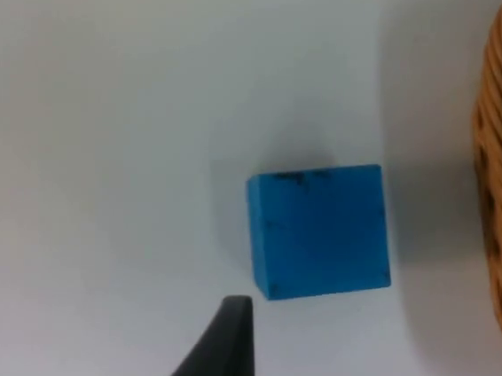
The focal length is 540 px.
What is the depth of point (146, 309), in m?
0.250
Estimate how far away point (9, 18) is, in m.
0.252
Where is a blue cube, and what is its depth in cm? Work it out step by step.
Pixel: (319, 238)
Edges: (312, 169), (323, 294)
Size in the image = sqrt((323 - 312)**2 + (294 - 169)**2) = 125 px
True size ~ 4.9 cm
Depth = focal length * true size / size in the image = 540 * 4.9 / 125 = 21.2 cm
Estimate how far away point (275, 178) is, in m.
0.212
